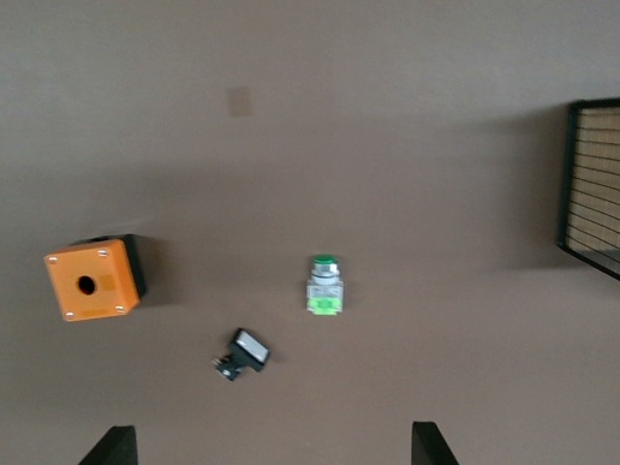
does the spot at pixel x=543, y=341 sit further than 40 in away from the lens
no
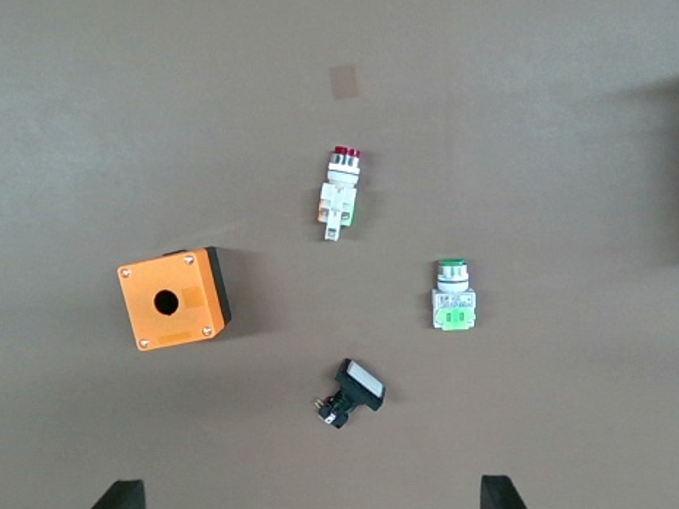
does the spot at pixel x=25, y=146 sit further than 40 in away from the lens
no
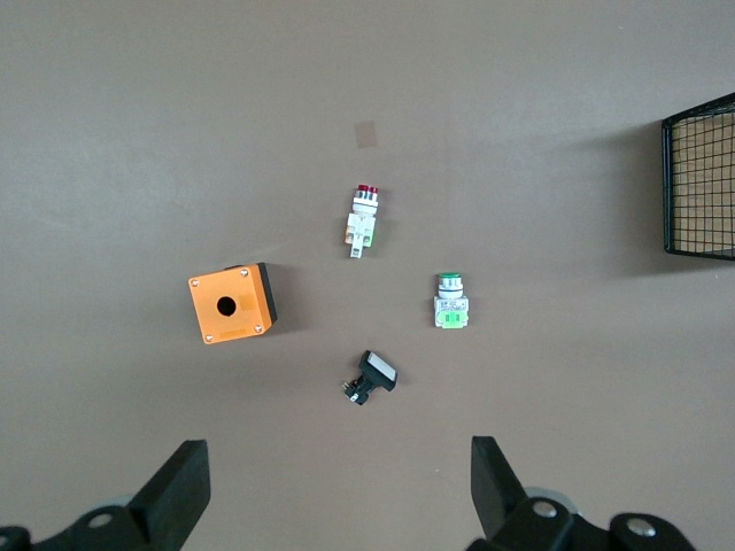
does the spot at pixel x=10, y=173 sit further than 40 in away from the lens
no
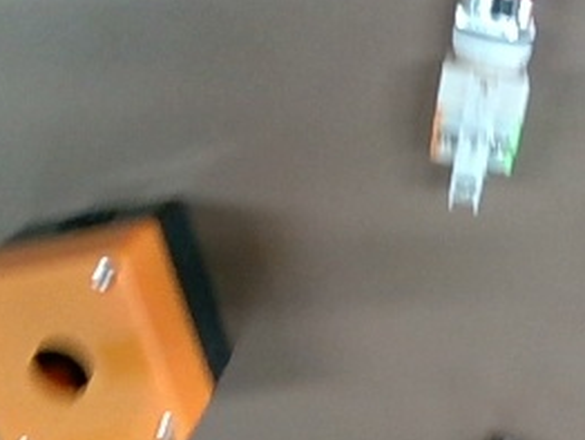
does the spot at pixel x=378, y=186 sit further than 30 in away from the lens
no
